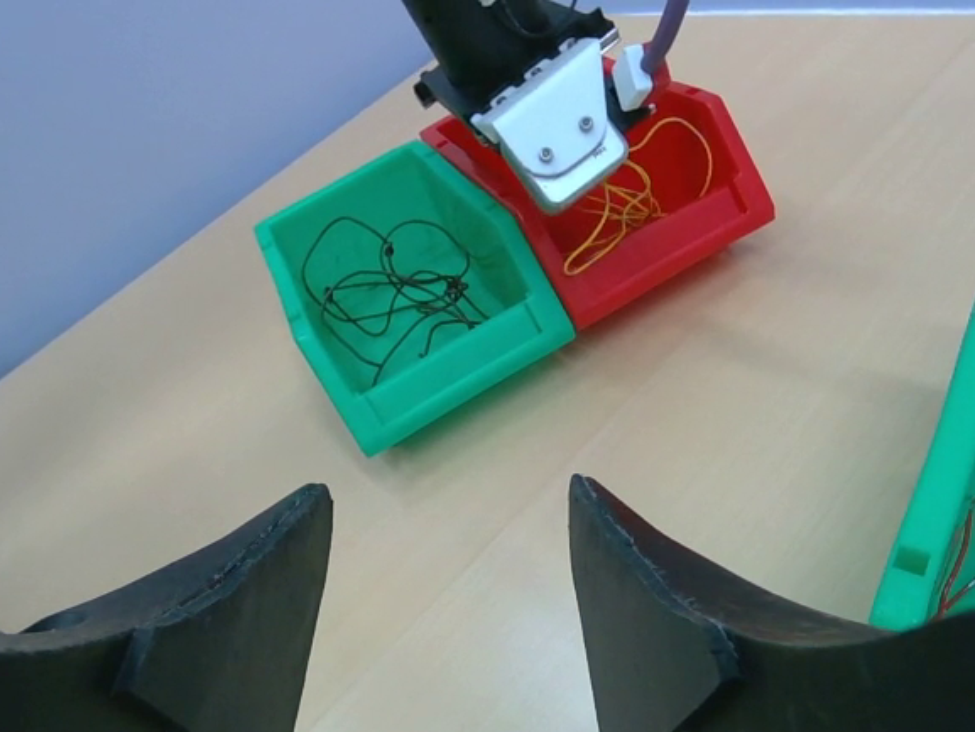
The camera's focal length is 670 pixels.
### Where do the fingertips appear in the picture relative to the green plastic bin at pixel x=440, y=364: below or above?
below

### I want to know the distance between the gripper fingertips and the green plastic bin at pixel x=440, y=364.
0.19 m

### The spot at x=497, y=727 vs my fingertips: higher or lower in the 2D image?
lower

